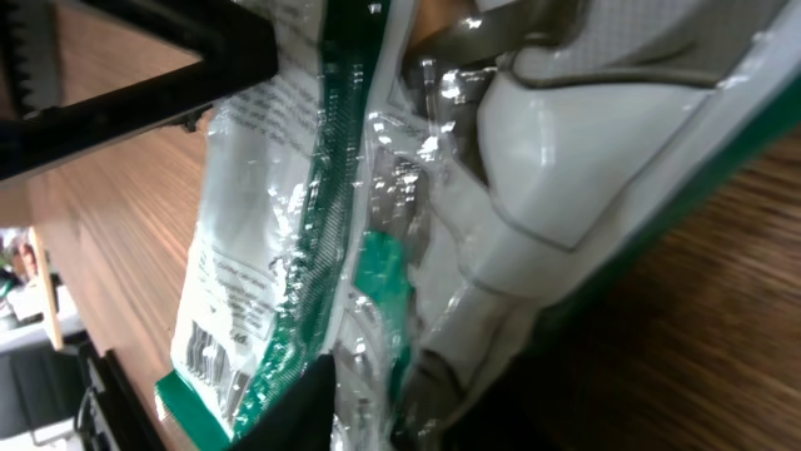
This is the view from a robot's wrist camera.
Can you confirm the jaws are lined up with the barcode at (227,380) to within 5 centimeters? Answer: no
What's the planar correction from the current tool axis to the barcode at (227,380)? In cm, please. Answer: left: 6.2; down: 4.2
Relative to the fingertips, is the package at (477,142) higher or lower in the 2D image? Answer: higher
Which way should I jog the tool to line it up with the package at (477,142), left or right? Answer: right
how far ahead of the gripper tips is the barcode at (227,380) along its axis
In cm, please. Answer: 3.9
